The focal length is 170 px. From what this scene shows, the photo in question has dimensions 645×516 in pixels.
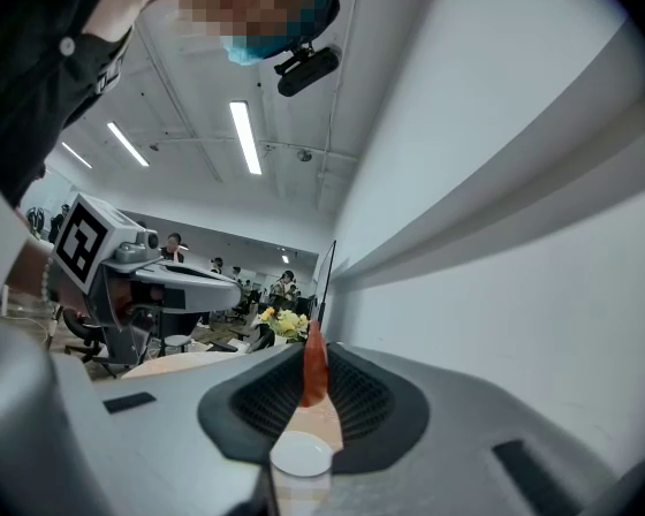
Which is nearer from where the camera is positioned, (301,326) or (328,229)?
(301,326)

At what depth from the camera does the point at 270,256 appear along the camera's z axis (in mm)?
4863

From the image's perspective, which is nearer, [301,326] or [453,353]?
[453,353]

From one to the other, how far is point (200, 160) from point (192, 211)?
1.15 metres

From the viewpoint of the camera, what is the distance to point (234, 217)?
11.158 ft

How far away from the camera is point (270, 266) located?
15.763 ft

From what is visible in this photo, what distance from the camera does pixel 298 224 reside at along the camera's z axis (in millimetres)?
3521

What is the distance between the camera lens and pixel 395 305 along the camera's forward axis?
0.89 m

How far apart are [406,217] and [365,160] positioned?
134.1cm

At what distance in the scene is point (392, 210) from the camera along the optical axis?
83.2 cm

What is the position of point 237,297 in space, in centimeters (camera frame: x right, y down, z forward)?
(-8.4, 4.0, 16.1)

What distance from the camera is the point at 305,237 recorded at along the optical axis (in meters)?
3.47

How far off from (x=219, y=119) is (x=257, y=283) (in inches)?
153.08

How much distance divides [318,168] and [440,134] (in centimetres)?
245.2

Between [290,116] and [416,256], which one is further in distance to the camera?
[290,116]

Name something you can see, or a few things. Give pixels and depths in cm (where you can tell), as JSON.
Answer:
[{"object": "plate", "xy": [301, 456]}, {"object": "shrimp", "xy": [313, 366], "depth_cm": 9.6}]

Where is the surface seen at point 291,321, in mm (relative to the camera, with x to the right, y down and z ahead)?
(-135, 285, 739)

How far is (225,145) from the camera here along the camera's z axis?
2558 mm
